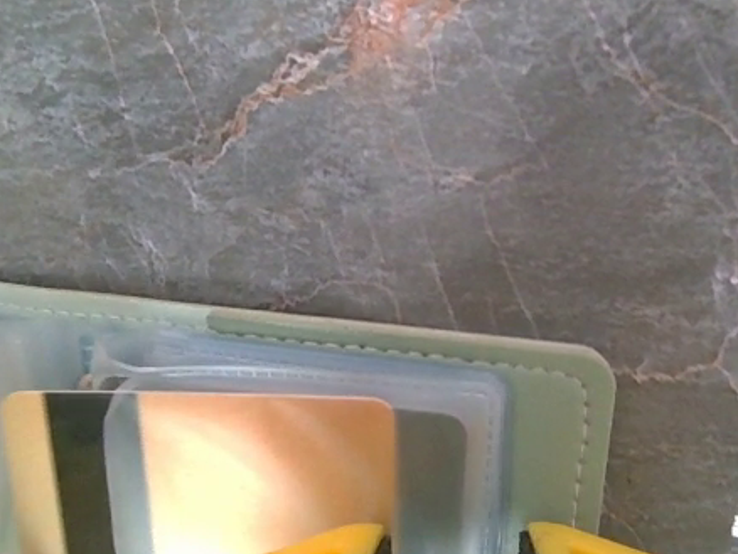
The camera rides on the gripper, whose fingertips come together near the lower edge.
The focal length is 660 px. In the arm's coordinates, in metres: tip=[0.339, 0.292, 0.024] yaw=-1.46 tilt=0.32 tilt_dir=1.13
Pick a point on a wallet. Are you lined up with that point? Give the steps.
Wallet: pixel (558, 394)
Going straight down, the gripper lands at: (457, 551)
Offset right in the picture ≈ 0.013 m
Offset up in the picture ≈ 0.024 m
Picture right, in the arm's axes = (cos(yaw), sin(yaw)) = (cos(-1.46), sin(-1.46)) = (0.111, -0.994)
Picture up, in the arm's axes = (-sin(yaw), cos(yaw)) = (0.994, 0.111)
Move = offset right × picture right + offset up × picture up = 0.013 × (0.111, -0.994) + 0.024 × (0.994, 0.111) = (0.025, -0.010) m
Target = tip + move = (0.339, 0.292) + (0.025, -0.010) = (0.364, 0.282) m
Length of the move = √(0.025² + (-0.010)²) = 0.027 m
Lined up (within 0.02 m)? 0.027 ≥ 0.02, so no
